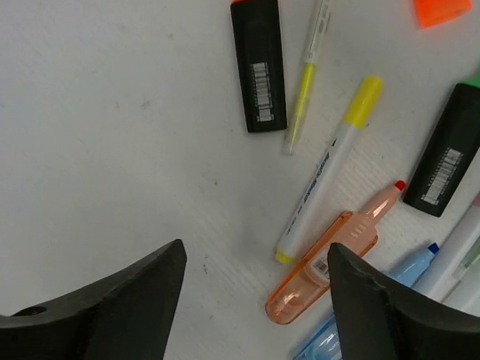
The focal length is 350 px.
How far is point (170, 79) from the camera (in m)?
0.217
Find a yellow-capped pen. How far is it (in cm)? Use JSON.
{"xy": [331, 170], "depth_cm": 20.8}
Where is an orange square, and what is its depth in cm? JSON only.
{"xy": [441, 6], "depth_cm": 18.8}
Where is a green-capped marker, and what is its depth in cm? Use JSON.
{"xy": [456, 152], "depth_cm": 19.4}
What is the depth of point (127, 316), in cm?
9.1
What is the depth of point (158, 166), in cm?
22.4
